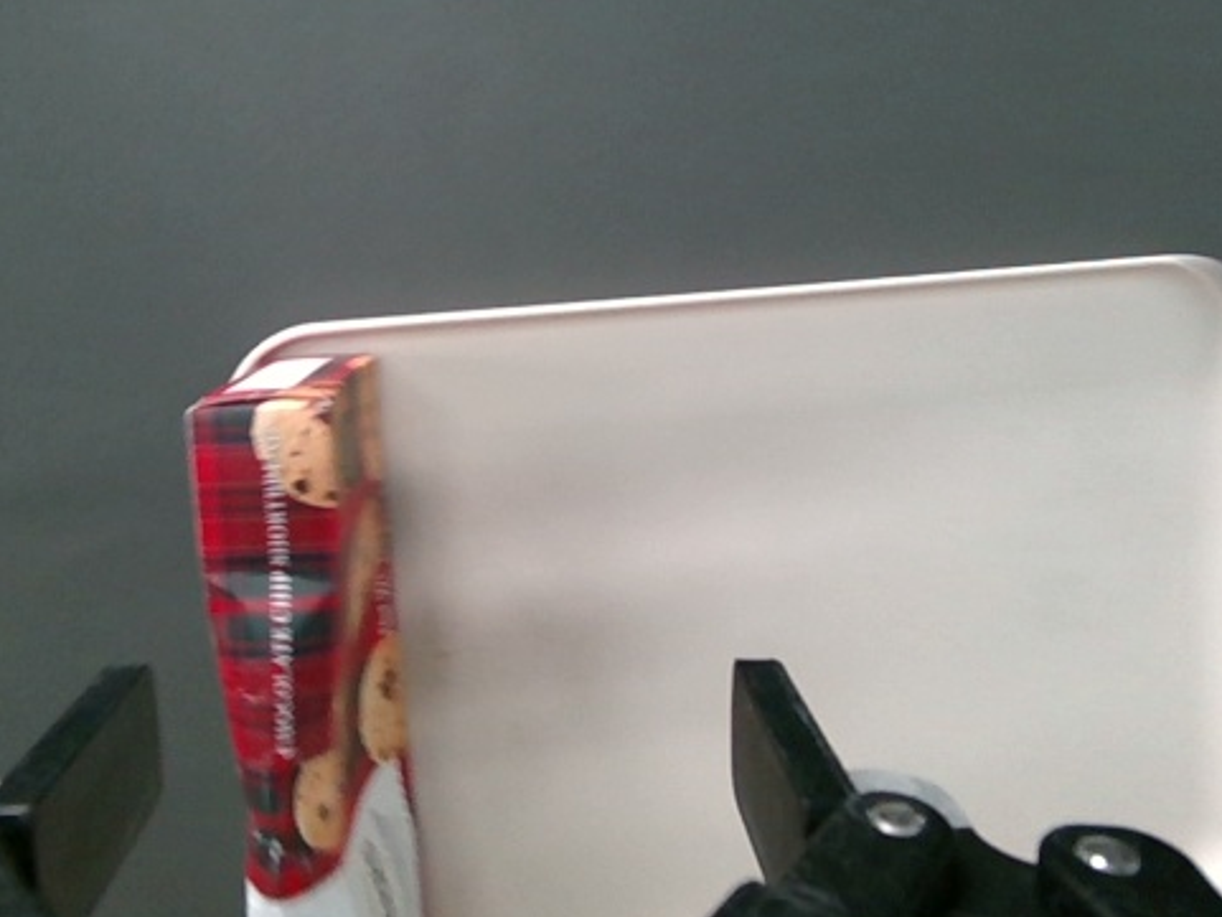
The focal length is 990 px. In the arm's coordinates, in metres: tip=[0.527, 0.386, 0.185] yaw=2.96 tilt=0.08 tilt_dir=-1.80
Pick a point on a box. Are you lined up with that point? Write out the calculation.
Box: pixel (301, 643)
Where the gripper would land: (468, 469)
Gap right in the image ≈ -0.032 m
Gap up in the image ≈ -0.013 m
Image right, in the arm's axes = (cos(yaw), sin(yaw)) = (cos(2.96), sin(2.96)) = (-0.984, 0.181)
Image up, in the arm's axes = (-sin(yaw), cos(yaw)) = (-0.181, -0.984)
Move = gap right * image right + gap up * image up = -0.032 * (-0.984, 0.181) + (-0.013) * (-0.181, -0.984) = (0.034, 0.007) m
New position = tip + move = (0.527, 0.386) + (0.034, 0.007) = (0.561, 0.393) m
Distance to move = sqrt(0.034^2 + 0.007^2) = 0.035 m
Lined up (within 0.02 m)? 0.035 >= 0.02, so no
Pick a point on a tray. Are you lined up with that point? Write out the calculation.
Tray: pixel (809, 567)
Where the gripper would land: (468, 469)
Gap right in the image ≈ 0.112 m
Gap up in the image ≈ -0.036 m
Image right, in the arm's axes = (cos(yaw), sin(yaw)) = (cos(2.96), sin(2.96)) = (-0.984, 0.181)
Image up, in the arm's axes = (-sin(yaw), cos(yaw)) = (-0.181, -0.984)
Move = gap right * image right + gap up * image up = 0.112 * (-0.984, 0.181) + (-0.036) * (-0.181, -0.984) = (-0.104, 0.056) m
New position = tip + move = (0.527, 0.386) + (-0.104, 0.056) = (0.423, 0.442) m
Distance to move = sqrt((-0.104)^2 + 0.056^2) = 0.118 m
Lined up (within 0.02 m)? 0.118 >= 0.02, so no
